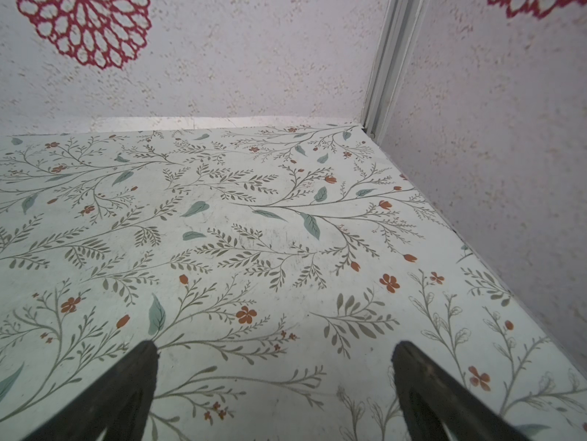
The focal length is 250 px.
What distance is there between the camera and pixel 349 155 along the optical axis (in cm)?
38.4

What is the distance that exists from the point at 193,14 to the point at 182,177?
236 mm

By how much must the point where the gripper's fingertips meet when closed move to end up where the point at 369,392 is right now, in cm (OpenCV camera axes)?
(5.5, 5.5, 7.0)

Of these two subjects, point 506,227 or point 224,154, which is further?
point 224,154

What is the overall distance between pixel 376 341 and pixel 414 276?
7.6 cm

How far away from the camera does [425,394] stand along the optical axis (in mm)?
81

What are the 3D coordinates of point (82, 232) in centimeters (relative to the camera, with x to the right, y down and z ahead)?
(-21.3, 1.1, 23.3)

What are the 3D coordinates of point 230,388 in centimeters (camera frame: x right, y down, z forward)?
(-4.1, 10.1, 15.8)

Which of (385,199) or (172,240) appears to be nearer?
(172,240)

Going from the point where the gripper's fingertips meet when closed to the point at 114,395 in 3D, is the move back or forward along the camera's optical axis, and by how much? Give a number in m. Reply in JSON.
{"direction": "back", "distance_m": 0.028}

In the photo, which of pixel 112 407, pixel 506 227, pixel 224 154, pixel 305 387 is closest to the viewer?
pixel 112 407

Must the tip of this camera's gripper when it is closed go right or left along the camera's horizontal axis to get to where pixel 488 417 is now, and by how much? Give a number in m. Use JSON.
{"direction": "right", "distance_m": 0.054}

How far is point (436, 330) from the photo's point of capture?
0.658 feet

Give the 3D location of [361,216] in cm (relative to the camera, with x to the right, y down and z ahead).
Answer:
(7.7, -0.4, 28.6)

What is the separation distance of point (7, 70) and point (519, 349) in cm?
67.6

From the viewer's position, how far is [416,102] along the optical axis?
0.408m

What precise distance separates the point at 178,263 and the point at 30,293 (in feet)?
0.376

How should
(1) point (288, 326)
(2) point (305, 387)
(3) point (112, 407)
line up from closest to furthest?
1. (3) point (112, 407)
2. (2) point (305, 387)
3. (1) point (288, 326)

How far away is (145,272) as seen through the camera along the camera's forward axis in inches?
8.22

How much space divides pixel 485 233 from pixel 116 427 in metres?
0.381

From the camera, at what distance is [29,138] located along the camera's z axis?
0.345 m

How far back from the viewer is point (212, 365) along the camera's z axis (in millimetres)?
166

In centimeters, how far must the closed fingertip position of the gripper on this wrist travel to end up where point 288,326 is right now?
9.8

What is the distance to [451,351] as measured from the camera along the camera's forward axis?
19.0 cm

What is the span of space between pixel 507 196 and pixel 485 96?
0.373ft

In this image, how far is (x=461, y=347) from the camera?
7.59 inches

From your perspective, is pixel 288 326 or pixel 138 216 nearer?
pixel 288 326
